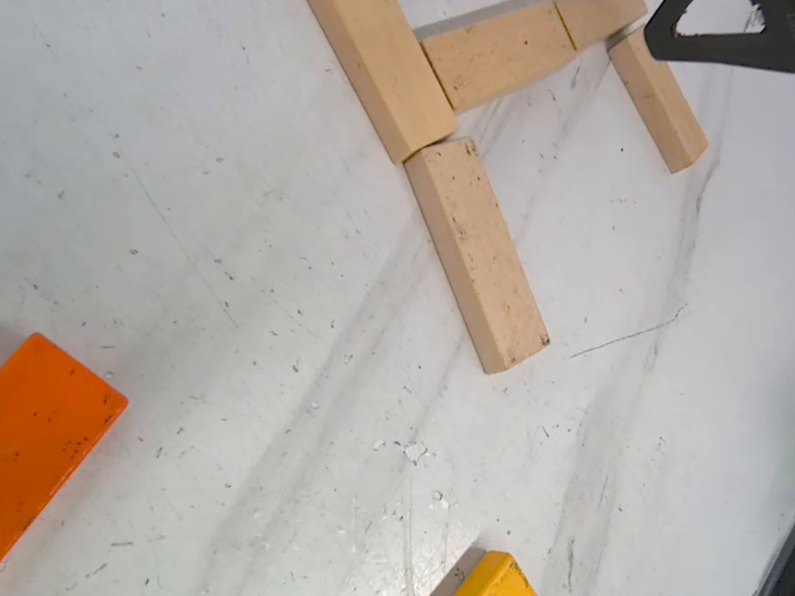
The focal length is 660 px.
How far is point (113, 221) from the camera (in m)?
0.199
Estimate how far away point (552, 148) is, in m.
0.327
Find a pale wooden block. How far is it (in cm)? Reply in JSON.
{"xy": [446, 174], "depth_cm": 26.3}
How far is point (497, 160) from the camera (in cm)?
30.3
